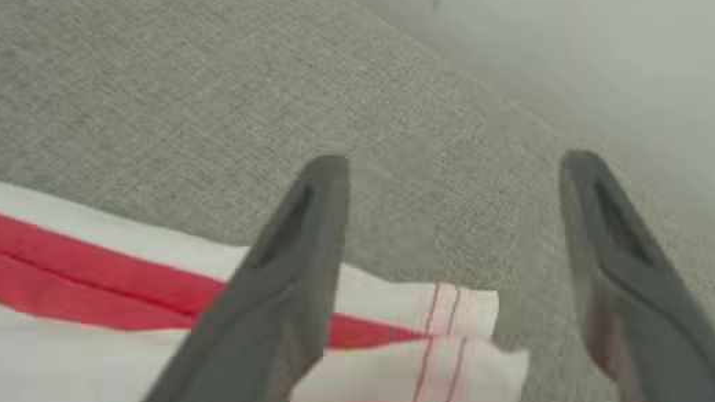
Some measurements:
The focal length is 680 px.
Is pixel (x=50, y=240) in front of pixel (x=290, y=3), as seen from the camera? Answer: yes
Depth to pixel (x=17, y=208), please. Reply in plain English. Answer: Roughly 17.5 cm.
From this vantage point, how far off is pixel (x=421, y=260)? Reply in plain English. Answer: Roughly 18.7 cm.
